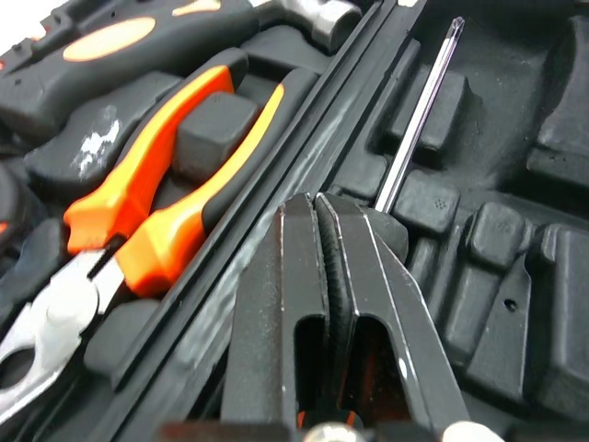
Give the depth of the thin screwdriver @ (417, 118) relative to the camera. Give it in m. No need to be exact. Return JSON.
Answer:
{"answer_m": 0.13}
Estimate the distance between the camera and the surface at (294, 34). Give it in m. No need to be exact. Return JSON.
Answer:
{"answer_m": 0.17}
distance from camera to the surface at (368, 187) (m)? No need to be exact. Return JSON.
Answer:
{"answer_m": 0.11}
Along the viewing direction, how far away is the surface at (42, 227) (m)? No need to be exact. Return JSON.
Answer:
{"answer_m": 0.11}
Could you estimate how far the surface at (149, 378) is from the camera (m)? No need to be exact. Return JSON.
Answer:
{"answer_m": 0.09}
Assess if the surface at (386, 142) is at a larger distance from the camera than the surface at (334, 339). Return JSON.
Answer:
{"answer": true}
